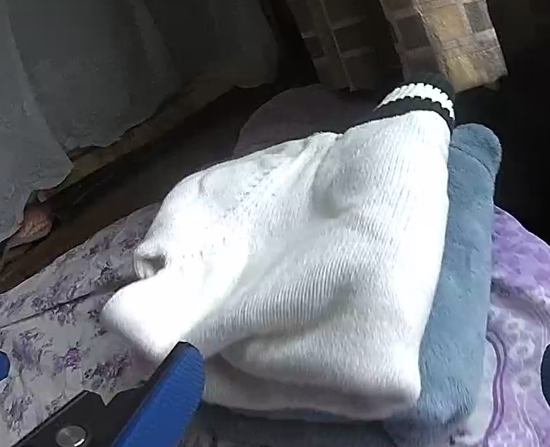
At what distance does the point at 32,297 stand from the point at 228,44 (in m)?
0.534

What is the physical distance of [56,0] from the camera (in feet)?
1.990

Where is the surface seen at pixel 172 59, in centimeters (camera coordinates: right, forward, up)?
(-19.3, 72.2, 28.5)

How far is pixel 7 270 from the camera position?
0.744 m

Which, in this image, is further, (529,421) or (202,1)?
(202,1)

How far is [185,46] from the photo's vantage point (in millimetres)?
724

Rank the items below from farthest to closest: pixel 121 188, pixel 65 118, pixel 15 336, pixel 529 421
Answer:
1. pixel 121 188
2. pixel 65 118
3. pixel 15 336
4. pixel 529 421

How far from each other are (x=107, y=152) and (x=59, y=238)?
0.636ft

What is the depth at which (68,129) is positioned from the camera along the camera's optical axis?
0.670 m

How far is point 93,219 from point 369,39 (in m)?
0.574

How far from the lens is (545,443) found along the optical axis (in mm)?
168

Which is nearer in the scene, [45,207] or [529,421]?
[529,421]

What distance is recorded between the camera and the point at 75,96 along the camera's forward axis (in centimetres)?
66.1

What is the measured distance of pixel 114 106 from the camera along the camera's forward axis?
0.693m

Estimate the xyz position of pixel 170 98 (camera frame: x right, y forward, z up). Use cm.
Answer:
(-19.3, 73.8, 21.7)

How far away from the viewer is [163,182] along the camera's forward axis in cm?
77.4

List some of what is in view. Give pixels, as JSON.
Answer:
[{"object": "cuff", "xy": [418, 101]}, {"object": "blue fleece", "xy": [460, 309]}]

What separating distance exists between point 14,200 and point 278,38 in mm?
563
